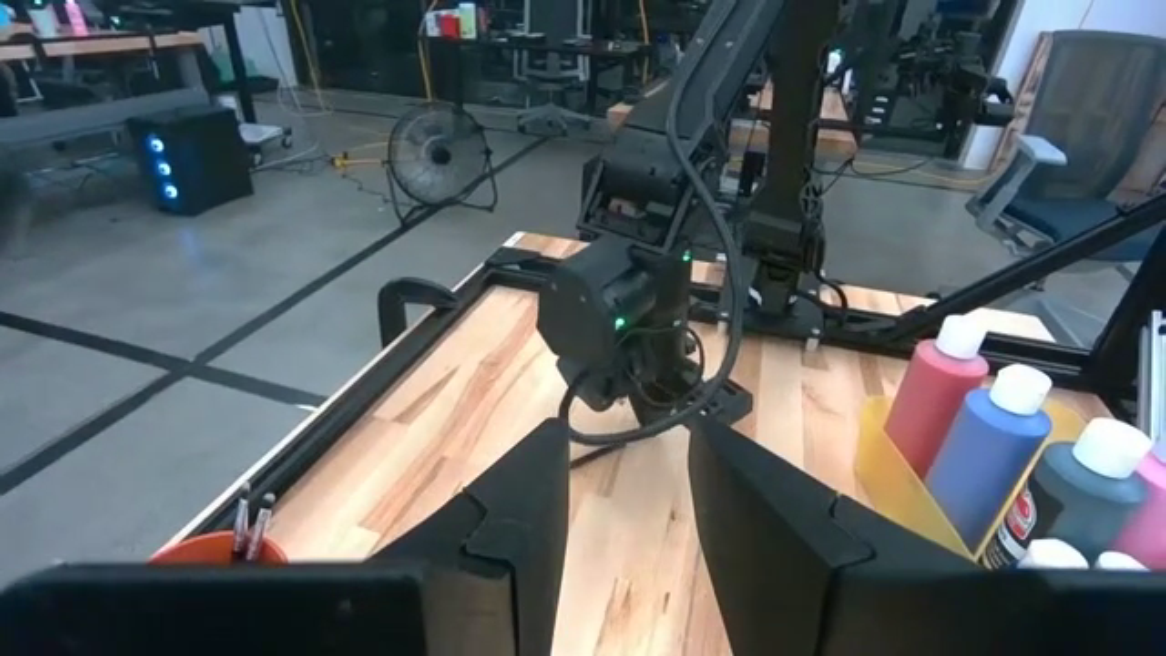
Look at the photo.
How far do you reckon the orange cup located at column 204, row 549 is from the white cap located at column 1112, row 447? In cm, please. Approx. 49.1 cm
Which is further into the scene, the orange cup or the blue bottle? The blue bottle
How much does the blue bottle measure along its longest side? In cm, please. Approx. 11.2 cm
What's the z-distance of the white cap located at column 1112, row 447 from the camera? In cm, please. Approx. 32.4 cm
